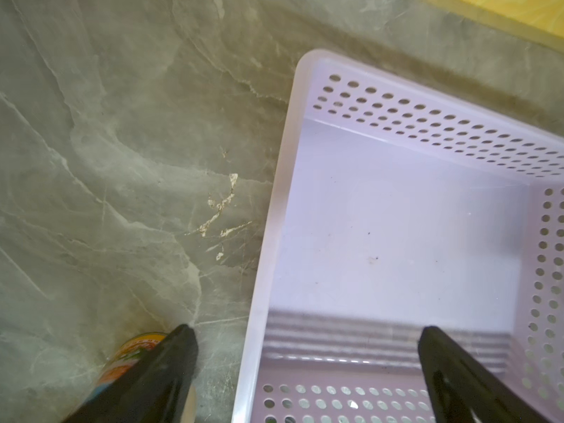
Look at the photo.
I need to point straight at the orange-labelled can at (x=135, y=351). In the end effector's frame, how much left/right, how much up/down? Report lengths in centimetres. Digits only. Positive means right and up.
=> (-13.0, -8.9)
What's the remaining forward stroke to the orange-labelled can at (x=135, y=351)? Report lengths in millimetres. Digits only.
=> 52
